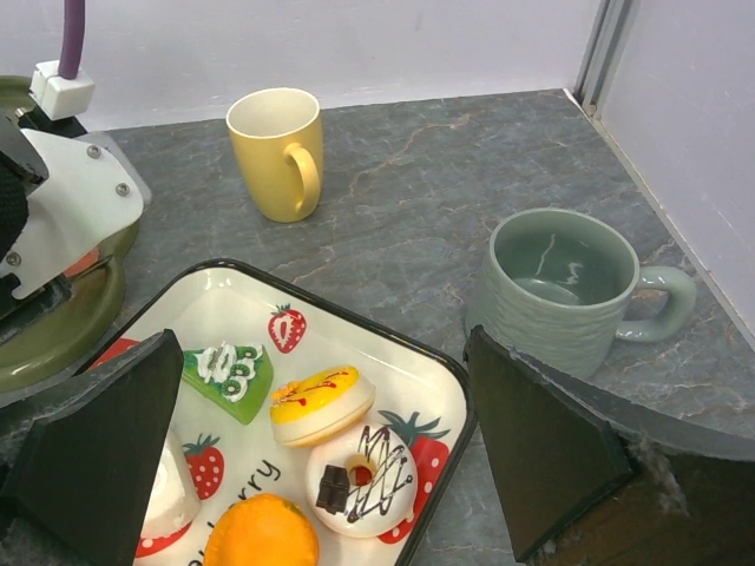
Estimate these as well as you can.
If a conveyor moved the green slice at pixel 228,372 sideways until it reached the gripper, would it carry the green slice at pixel 228,372 left or right in the camera image?
a: right b: left
Answer:
a
In the image, which direction should the green slice at pixel 228,372 be nudged to increase its distance from the white donut at pixel 366,447, right or left?
a: right b: left
Answer:
b
